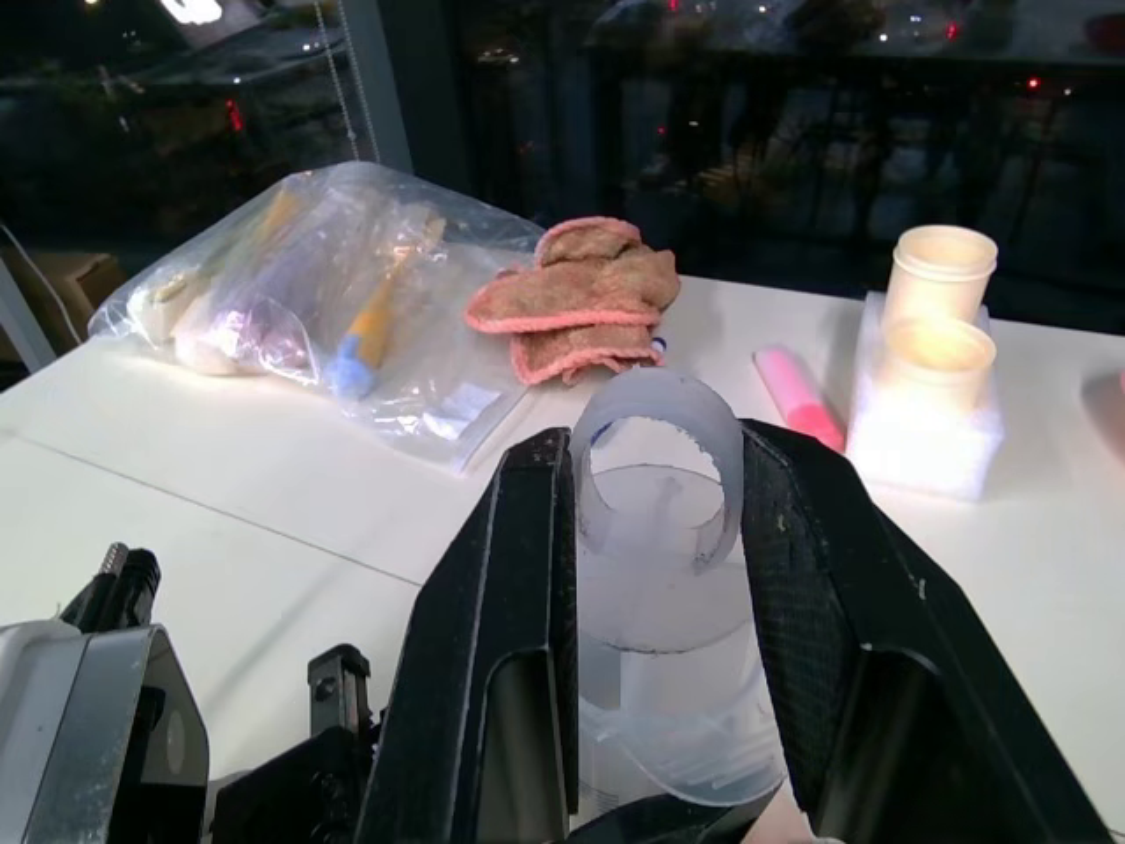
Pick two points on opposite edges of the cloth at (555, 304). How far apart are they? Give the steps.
Physical span ~ 17.4 cm
Opposite edges: (469, 323), (678, 278)
Span in pixels = sqrt((678 - 469)**2 + (323 - 278)**2) = 214 px
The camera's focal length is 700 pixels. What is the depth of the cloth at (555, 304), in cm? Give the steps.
Depth = focal length * physical span / span in pixels = 700 * 17.4 / 214 = 56.9 cm
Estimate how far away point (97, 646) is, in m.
0.101
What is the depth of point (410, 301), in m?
0.581
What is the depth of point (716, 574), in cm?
9.8
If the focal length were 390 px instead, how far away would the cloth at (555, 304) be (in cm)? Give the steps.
Depth = focal length * physical span / span in pixels = 390 * 17.4 / 214 = 31.7 cm
